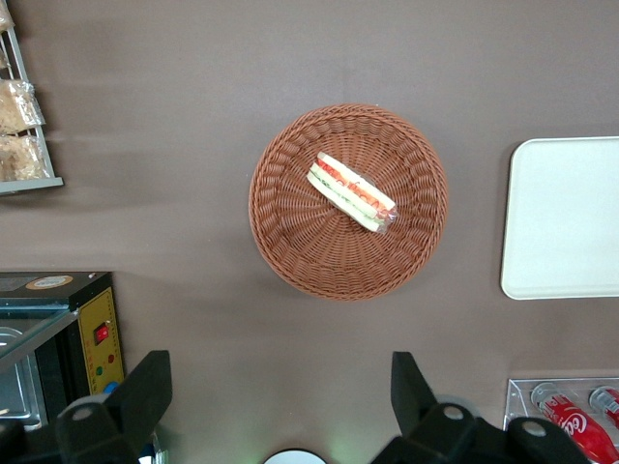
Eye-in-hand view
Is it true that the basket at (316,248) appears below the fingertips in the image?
no
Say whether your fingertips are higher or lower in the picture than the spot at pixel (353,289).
lower
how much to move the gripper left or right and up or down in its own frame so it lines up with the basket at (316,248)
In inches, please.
right: 0.9, then down: 1.6
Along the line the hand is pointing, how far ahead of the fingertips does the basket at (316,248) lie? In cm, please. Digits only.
44.5
